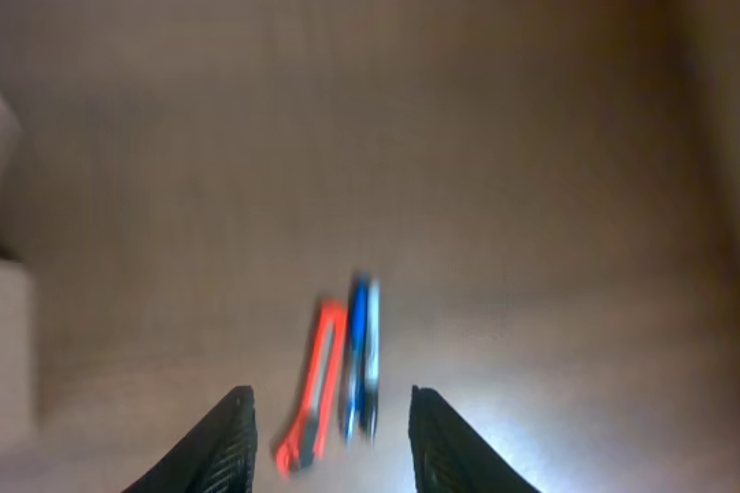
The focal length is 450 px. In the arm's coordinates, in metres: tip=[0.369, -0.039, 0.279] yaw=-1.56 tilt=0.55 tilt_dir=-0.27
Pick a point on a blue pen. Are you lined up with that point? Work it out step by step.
Blue pen: at (361, 289)
Spot straight below the gripper: (278, 318)
Gap right in the picture ≈ 0.071 m
Gap up in the picture ≈ 0.025 m
Picture right, in the arm's axes = (cos(yaw), sin(yaw)) = (cos(-1.56), sin(-1.56)) = (0.011, -1.000)
Picture up, in the arm's axes = (-sin(yaw), cos(yaw)) = (1.000, 0.011)
Move = gap right × picture right + gap up × picture up = 0.071 × (0.011, -1.000) + 0.025 × (1.000, 0.011) = (0.026, -0.071) m
Goal = tip + move = (0.369, -0.039) + (0.026, -0.071) = (0.395, -0.110) m
Distance to move = √(0.026² + (-0.071)²) = 0.076 m
Lined up (within 0.02 m)? 0.076 ≥ 0.02, so no
